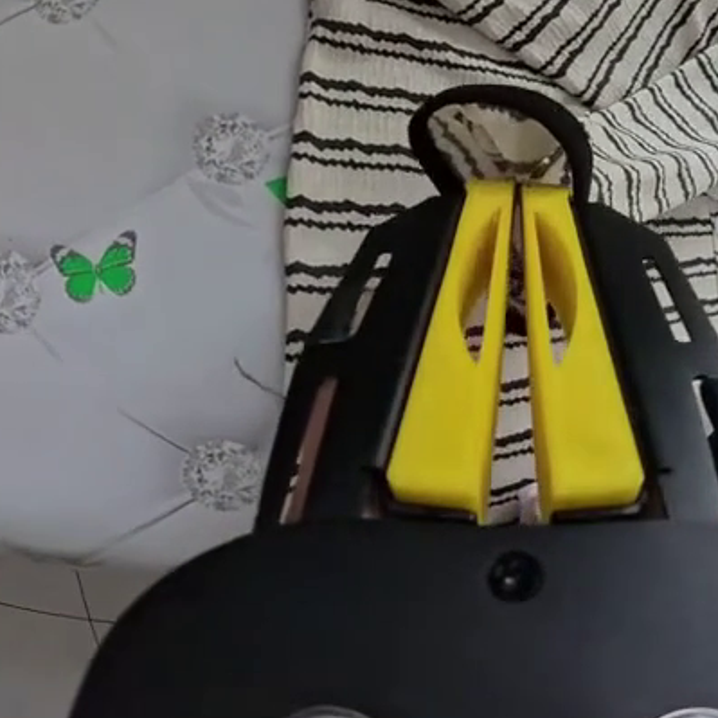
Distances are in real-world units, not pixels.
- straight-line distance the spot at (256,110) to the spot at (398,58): 8 cm
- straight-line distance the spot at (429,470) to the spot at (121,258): 18 cm
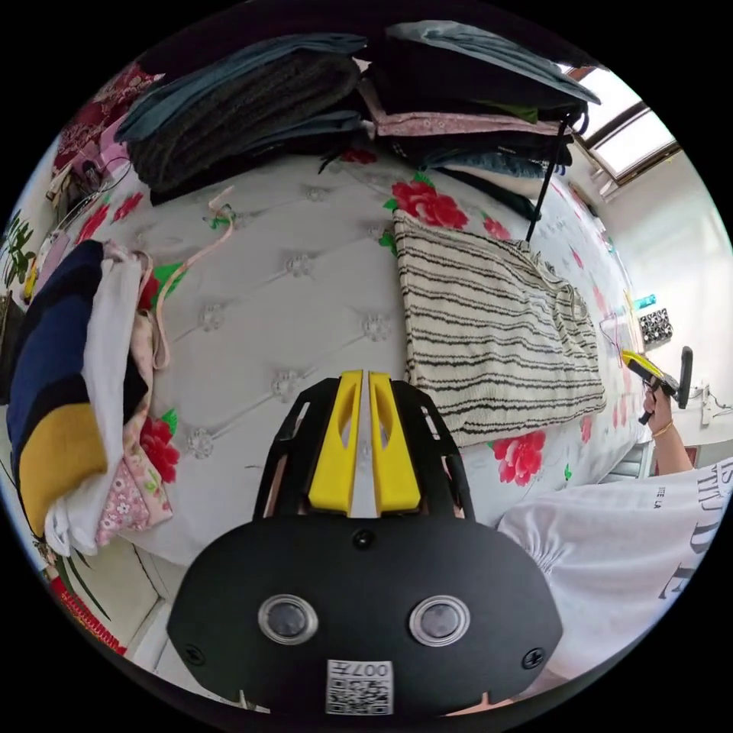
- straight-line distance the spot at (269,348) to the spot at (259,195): 24 cm
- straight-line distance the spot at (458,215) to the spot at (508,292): 17 cm
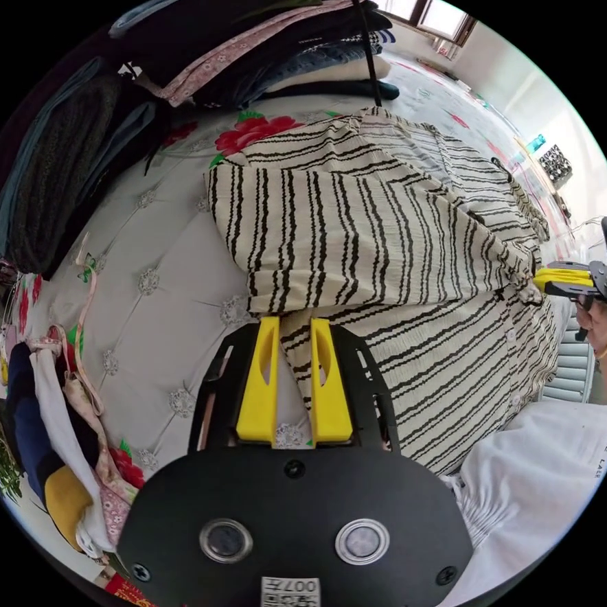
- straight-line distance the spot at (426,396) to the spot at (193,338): 25 cm
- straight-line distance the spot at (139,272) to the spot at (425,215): 34 cm
